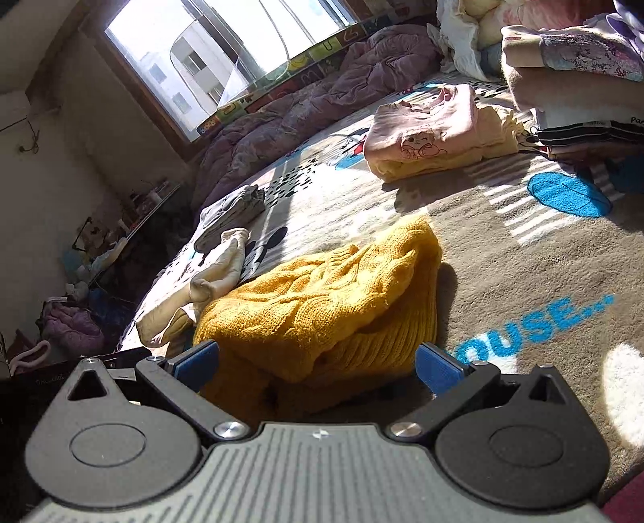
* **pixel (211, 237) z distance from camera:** 80.9cm
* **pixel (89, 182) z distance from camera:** 168.5cm
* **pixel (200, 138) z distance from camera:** 167.9cm
